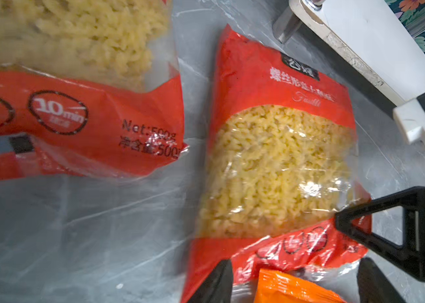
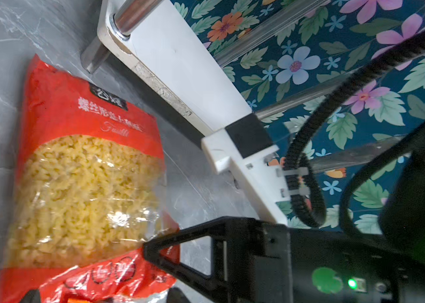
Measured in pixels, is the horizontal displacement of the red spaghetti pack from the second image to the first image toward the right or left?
right
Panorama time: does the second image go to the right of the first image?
yes
